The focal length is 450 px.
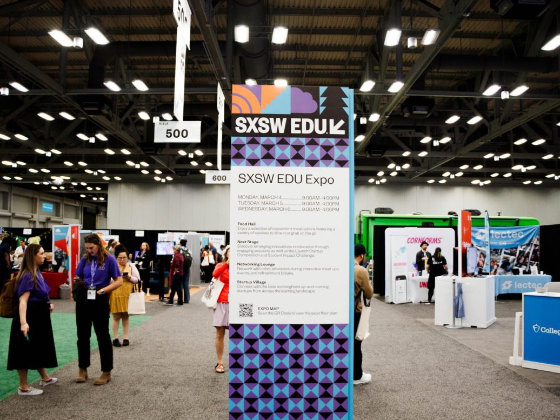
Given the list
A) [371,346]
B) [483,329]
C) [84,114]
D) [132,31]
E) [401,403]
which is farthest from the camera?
[84,114]

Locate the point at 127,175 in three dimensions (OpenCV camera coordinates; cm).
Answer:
(-804, -179, 2349)

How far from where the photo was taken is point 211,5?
7564 millimetres

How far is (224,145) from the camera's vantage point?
18.6 metres

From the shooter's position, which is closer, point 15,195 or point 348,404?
point 348,404

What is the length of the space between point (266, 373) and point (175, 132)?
6693 millimetres

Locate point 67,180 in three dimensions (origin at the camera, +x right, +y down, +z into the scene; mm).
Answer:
(-11670, -1607, 24556)

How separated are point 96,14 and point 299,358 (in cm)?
923

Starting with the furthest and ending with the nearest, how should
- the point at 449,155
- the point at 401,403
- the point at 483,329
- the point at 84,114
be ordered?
the point at 449,155
the point at 84,114
the point at 483,329
the point at 401,403

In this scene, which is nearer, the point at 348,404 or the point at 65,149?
the point at 348,404

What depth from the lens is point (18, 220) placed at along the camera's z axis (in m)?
28.9

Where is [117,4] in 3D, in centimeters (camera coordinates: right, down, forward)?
(-332, -420, 911)

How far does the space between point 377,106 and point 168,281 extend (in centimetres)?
760

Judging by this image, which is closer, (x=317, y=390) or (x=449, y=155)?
(x=317, y=390)

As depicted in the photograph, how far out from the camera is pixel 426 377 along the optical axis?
4921mm

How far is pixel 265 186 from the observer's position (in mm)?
2764

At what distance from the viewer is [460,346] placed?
21.5 ft

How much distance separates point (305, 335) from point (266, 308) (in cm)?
29

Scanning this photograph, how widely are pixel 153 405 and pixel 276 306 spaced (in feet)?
6.80

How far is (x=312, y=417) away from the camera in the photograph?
271 cm

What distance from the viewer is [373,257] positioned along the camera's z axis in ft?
42.2

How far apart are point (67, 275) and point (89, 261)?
8.29 metres

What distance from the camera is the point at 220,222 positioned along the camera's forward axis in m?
23.8
